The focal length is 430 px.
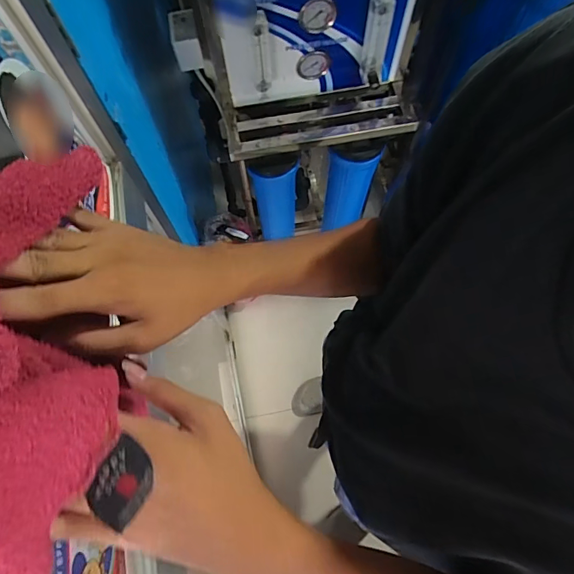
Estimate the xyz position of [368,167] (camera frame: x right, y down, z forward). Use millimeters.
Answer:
(185, -274, 963)

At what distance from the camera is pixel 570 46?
21.1 centimetres

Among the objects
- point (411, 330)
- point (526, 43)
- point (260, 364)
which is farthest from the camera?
point (260, 364)

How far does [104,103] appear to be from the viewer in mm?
497

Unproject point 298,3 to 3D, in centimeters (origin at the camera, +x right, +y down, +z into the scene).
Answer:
(2.0, -48.2, 69.5)

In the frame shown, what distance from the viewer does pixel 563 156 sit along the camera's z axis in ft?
0.701

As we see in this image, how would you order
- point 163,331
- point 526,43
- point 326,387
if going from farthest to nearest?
point 326,387 > point 163,331 > point 526,43

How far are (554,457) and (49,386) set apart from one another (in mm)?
248

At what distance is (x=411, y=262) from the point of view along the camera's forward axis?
0.338 m

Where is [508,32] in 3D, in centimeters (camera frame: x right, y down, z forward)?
(49.6, -57.0, 93.8)

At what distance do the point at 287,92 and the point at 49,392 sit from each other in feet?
2.718

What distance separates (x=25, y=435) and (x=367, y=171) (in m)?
0.910

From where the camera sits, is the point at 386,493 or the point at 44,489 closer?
the point at 44,489

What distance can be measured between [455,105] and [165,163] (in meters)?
0.752

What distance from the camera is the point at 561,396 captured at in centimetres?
21.3

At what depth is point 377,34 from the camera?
0.736m

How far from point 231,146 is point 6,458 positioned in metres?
0.758

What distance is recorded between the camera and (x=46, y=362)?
23.7 centimetres

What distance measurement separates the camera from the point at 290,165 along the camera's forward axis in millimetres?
922

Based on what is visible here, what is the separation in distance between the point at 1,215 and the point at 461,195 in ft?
0.879

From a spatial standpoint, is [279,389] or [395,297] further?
[279,389]

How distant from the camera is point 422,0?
754 mm
